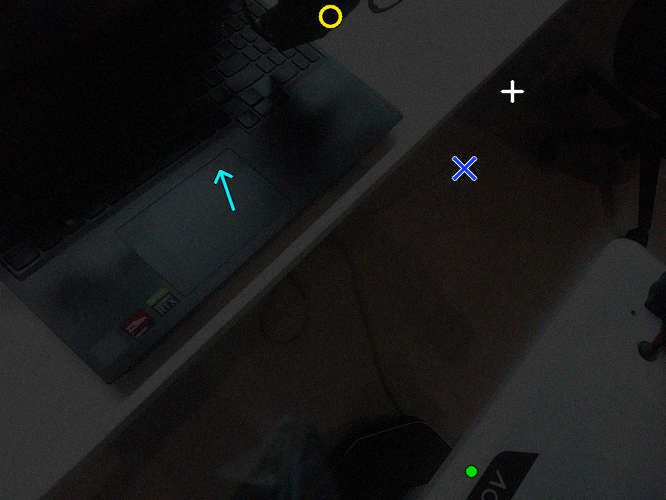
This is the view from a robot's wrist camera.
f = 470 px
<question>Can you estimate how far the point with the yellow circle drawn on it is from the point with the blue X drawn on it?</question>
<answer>about 1.147 metres</answer>
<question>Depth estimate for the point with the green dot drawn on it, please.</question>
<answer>about 0.361 metres</answer>
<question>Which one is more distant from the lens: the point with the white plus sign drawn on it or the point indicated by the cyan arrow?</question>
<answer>the point with the white plus sign drawn on it</answer>
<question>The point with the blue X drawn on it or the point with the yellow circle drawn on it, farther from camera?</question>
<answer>the point with the blue X drawn on it</answer>
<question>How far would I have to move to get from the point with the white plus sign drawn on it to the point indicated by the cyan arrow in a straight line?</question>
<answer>about 1.515 metres</answer>
